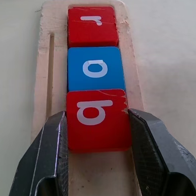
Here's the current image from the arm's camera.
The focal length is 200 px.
**Question:** Nearer to camera: the point at x=139, y=30, or the wooden tray at x=46, y=58? Reply in plain English.
**Answer:** The closer one is the wooden tray at x=46, y=58.

**Question:** Nearer to camera: the point at x=39, y=55, or the point at x=167, y=162? Reply in plain English.
**Answer:** The closer one is the point at x=167, y=162.

**Question:** Nearer to camera: the point at x=6, y=54, or the point at x=107, y=94? Reply in plain English.
**Answer:** The closer one is the point at x=107, y=94.

